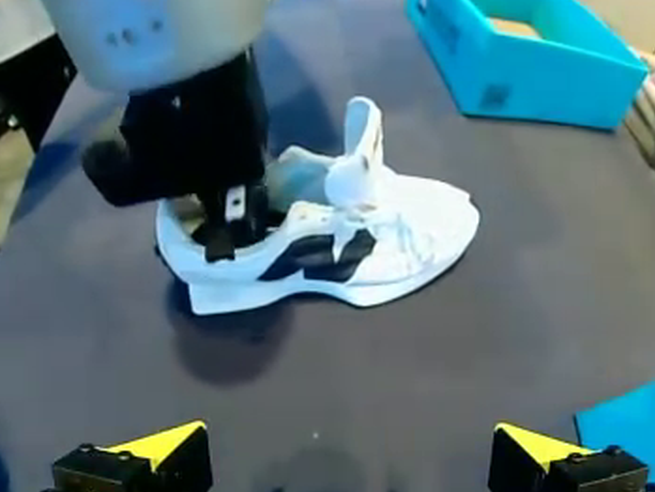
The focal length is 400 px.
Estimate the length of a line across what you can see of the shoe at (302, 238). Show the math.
Actual size ≈ 23.1 cm
Opposite edges: (190, 298), (413, 179)
Size in the image = √((413 − 190)² + (298 − 179)²) = 253 px
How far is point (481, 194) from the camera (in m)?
0.437
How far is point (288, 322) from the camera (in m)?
0.354
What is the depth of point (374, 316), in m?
0.361
